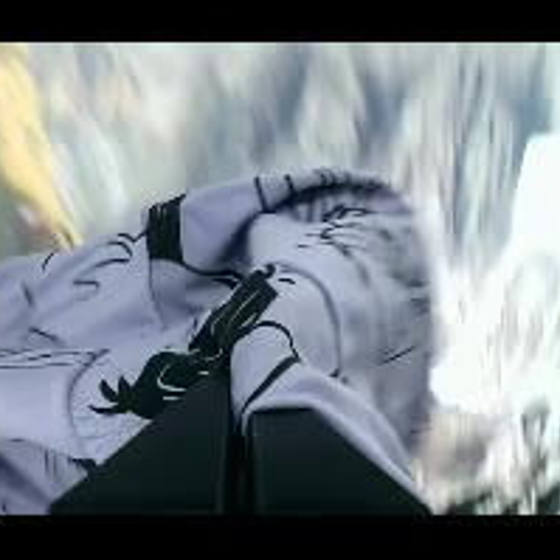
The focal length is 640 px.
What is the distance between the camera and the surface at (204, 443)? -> 11.7 cm.
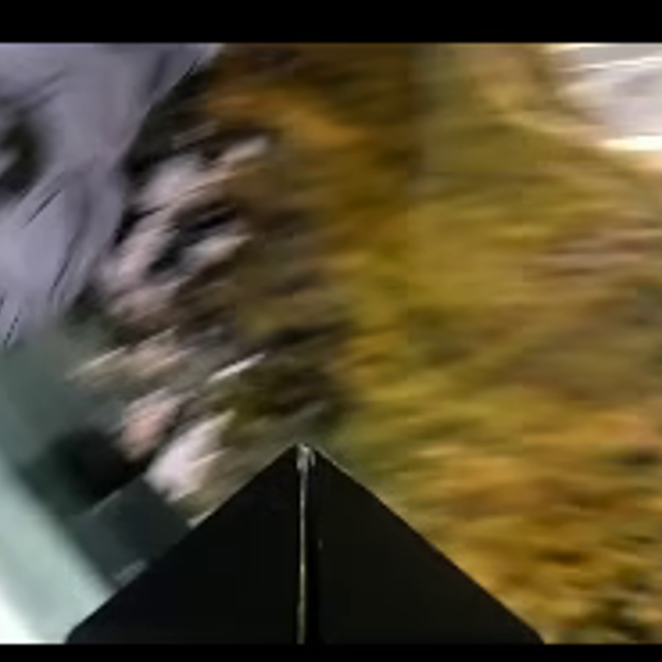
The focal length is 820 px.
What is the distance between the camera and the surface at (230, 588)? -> 10.5 cm.
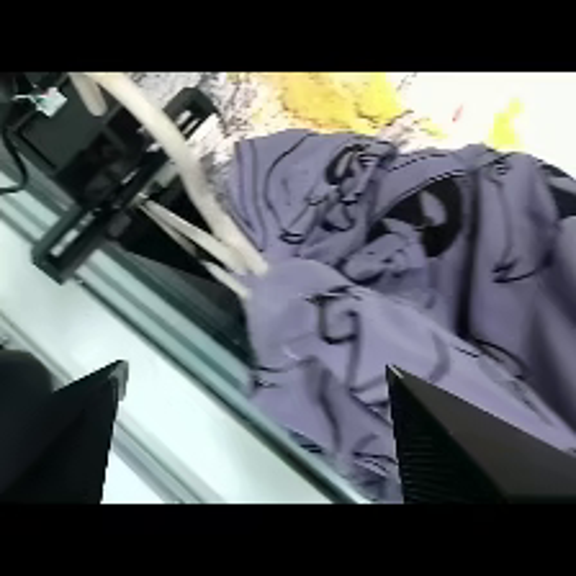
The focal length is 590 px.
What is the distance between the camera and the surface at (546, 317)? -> 40.8 cm.
